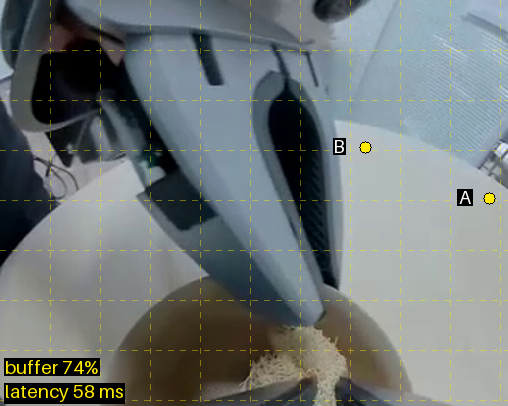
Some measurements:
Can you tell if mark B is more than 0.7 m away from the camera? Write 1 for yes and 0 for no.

0

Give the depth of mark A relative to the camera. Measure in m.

0.286

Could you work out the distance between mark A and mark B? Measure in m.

0.249

